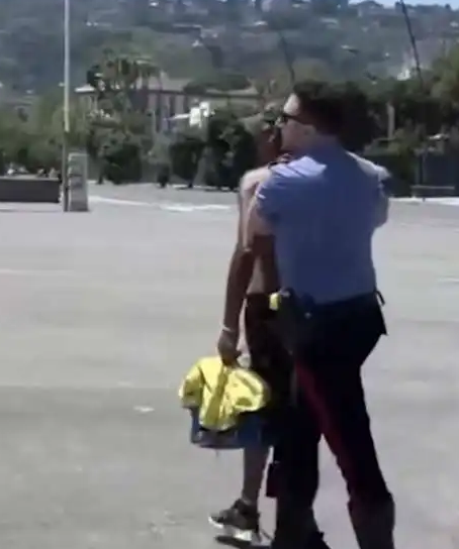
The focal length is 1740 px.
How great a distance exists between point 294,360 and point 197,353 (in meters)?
7.16

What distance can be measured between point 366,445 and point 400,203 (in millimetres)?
52041

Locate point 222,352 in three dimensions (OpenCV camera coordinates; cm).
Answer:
(-2, 27, 609)

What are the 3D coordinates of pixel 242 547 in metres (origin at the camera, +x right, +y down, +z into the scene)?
(0.05, 1.03, 6.55)

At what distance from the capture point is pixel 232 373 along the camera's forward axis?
601cm

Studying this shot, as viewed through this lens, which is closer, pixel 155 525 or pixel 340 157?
pixel 340 157

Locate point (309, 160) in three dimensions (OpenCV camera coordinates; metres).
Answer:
(0.26, -0.36, 5.54)

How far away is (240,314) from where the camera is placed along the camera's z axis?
6.19 meters

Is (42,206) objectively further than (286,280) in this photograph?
Yes

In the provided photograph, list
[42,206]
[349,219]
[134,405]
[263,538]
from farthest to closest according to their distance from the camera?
1. [42,206]
2. [134,405]
3. [263,538]
4. [349,219]

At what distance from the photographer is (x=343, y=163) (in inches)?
218

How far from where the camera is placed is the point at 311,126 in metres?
5.58

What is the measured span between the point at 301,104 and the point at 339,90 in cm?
13

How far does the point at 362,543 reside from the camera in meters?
5.60

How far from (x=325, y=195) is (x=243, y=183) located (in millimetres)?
721

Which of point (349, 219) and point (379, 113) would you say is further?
point (379, 113)

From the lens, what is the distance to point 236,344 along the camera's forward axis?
6122 mm

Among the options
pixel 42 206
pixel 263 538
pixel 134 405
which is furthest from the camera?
pixel 42 206

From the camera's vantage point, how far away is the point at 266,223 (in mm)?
5559

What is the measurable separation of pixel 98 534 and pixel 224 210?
145 feet

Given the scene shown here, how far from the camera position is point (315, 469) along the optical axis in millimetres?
5915

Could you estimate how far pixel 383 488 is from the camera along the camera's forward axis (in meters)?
5.61

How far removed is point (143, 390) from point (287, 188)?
5.45m
